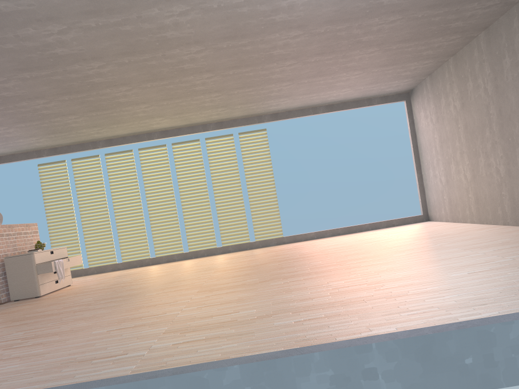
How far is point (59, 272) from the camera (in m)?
7.01
